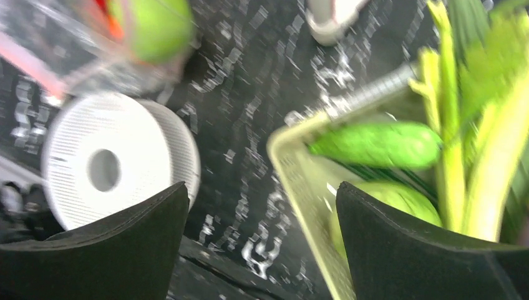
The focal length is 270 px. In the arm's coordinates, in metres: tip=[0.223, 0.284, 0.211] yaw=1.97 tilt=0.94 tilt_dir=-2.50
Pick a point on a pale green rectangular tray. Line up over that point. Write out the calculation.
Pale green rectangular tray: pixel (311, 175)
Going straight down, the gripper lands at: (308, 172)
Error right in the image ~ 0.004 m
Error up in the image ~ -0.004 m
Image right, in the arm's axes = (cos(yaw), sin(yaw)) = (cos(1.97), sin(1.97)) = (-0.389, 0.921)
Image up, in the arm's axes = (-sin(yaw), cos(yaw)) = (-0.921, -0.389)
Move = error right * image right + error up * image up = 0.004 * (-0.389, 0.921) + (-0.004) * (-0.921, -0.389) = (0.002, 0.005) m
Goal = tip + move = (0.223, 0.284) + (0.002, 0.005) = (0.225, 0.289) m
Distance to move = sqrt(0.002**2 + 0.005**2) = 0.005 m
Lined up already (within 0.02 m)? 0.005 < 0.02, so yes
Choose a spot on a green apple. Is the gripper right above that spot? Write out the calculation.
Green apple: pixel (162, 28)
Going straight down, the gripper lands at: (308, 172)
Error right in the image ~ -0.117 m
Error up in the image ~ 0.137 m
Image right, in the arm's axes = (cos(yaw), sin(yaw)) = (cos(1.97), sin(1.97)) = (-0.389, 0.921)
Image up, in the arm's axes = (-sin(yaw), cos(yaw)) = (-0.921, -0.389)
Move = error right * image right + error up * image up = -0.117 * (-0.389, 0.921) + 0.137 * (-0.921, -0.389) = (-0.081, -0.161) m
Goal = tip + move = (0.223, 0.284) + (-0.081, -0.161) = (0.142, 0.123) m
Distance to move = sqrt((-0.081)**2 + (-0.161)**2) = 0.180 m
Lined up (within 0.02 m)? 0.180 >= 0.02, so no
